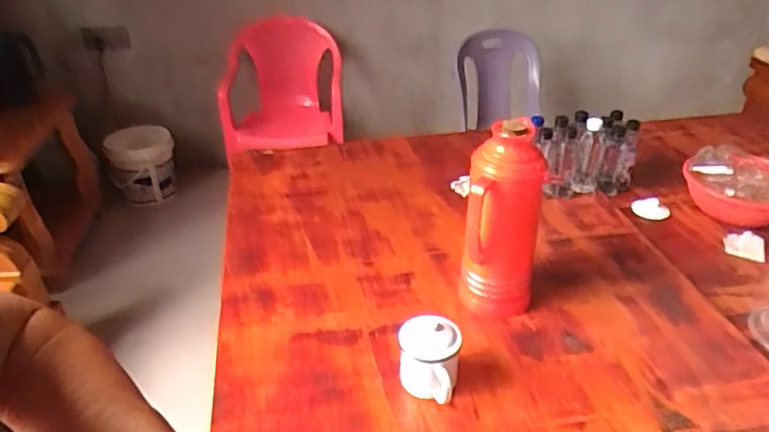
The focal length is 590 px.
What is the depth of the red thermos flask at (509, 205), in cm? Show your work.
Opposite edges: (517, 117), (487, 315)
Real size: about 35.0 cm
Size in the image = sqrt((517 - 487)^2 + (315 - 117)^2) = 200 px
Depth = focal length * real size / size in the image = 590 * 35.0 / 200 = 103.2 cm
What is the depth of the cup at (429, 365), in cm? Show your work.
Opposite edges: (439, 315), (439, 404)
Real size: about 13.9 cm
Size in the image = 404 - 315 = 89 px
Depth = focal length * real size / size in the image = 590 * 13.9 / 89 = 92.1 cm
